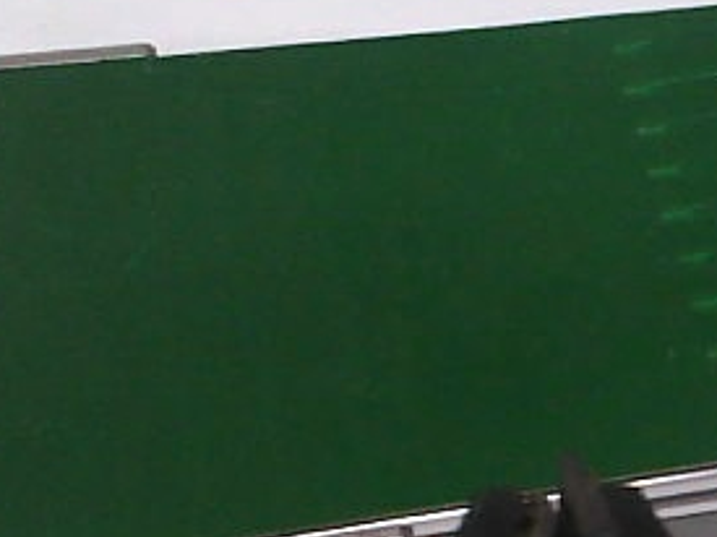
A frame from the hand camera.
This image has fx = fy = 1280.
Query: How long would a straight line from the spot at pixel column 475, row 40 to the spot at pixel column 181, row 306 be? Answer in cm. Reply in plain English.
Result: Just about 11.6 centimetres.
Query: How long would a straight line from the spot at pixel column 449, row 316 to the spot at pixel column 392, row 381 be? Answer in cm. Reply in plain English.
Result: Just about 2.3 centimetres.
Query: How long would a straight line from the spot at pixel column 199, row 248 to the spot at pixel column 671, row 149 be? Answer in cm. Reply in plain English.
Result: Just about 12.8 centimetres.
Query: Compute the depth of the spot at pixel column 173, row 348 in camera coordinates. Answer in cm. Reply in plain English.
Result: 31.6 centimetres from the camera.
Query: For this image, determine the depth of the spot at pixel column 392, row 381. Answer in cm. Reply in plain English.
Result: 30.6 centimetres.
